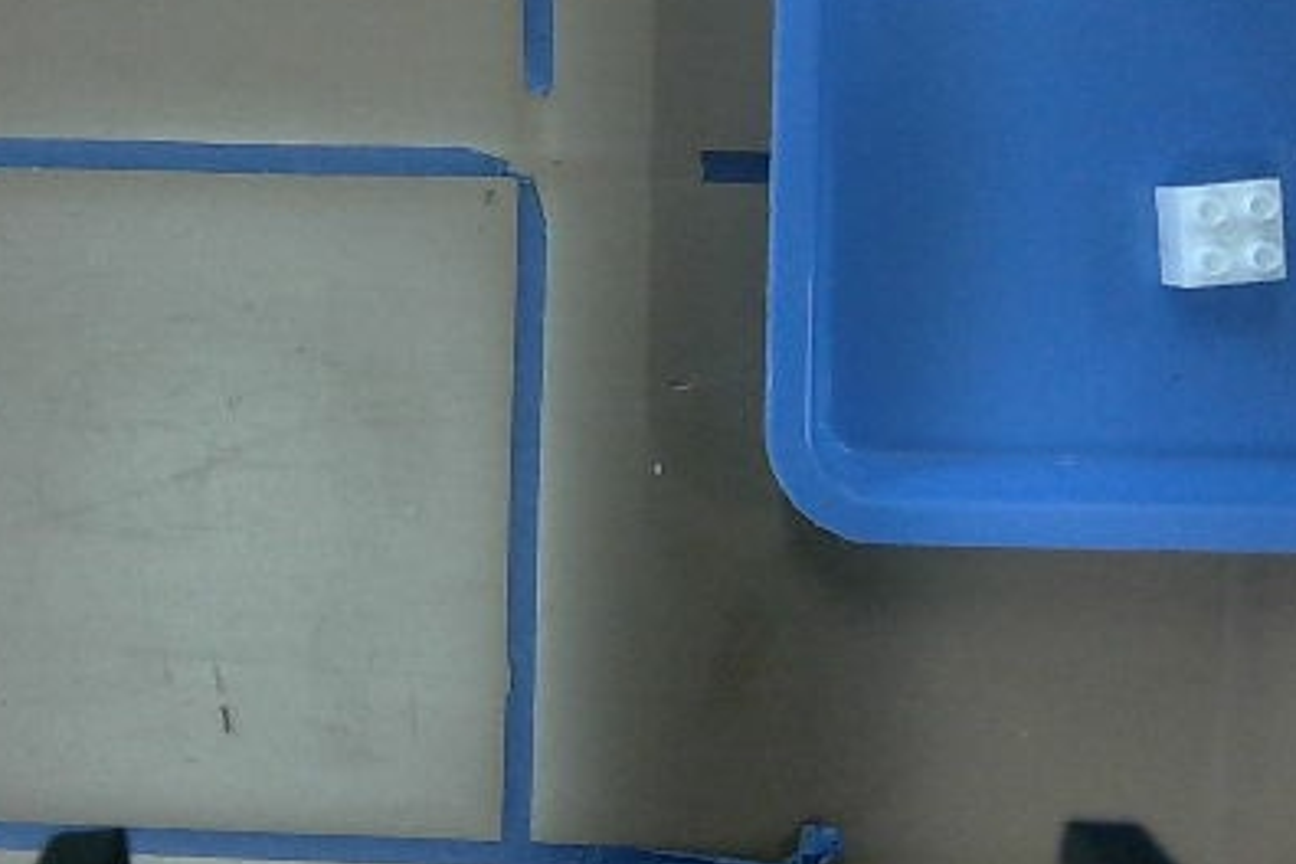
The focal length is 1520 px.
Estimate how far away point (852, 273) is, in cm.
50.6
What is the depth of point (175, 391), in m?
0.523
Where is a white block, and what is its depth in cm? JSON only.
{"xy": [1222, 227], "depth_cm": 48.0}
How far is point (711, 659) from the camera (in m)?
0.521
